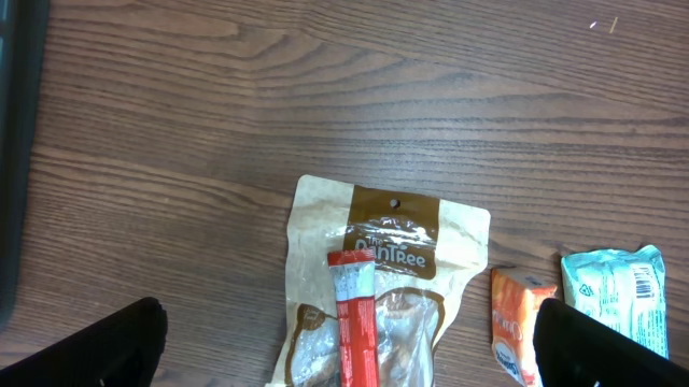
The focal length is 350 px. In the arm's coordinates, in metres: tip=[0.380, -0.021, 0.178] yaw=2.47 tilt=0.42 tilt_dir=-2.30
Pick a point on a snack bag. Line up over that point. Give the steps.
Snack bag: at (424, 232)
Where the gripper would land: (339, 232)
Error right in the image ≈ 0.065 m
Error up in the image ≈ 0.000 m
Image right, in the arm's axes = (cos(yaw), sin(yaw)) = (cos(2.47), sin(2.47)) = (-0.783, 0.622)
Image up, in the arm's axes = (-sin(yaw), cos(yaw)) = (-0.622, -0.783)
Move = error right * image right + error up * image up = 0.065 * (-0.783, 0.622) + 0.000 * (-0.622, -0.783) = (-0.051, 0.040) m
New position = tip + move = (0.380, -0.021) + (-0.051, 0.040) = (0.329, 0.019) m
Length of the move = sqrt((-0.051)^2 + 0.040^2) = 0.065 m
Lined up to begin with (within 0.02 m)? 0.065 >= 0.02, so no
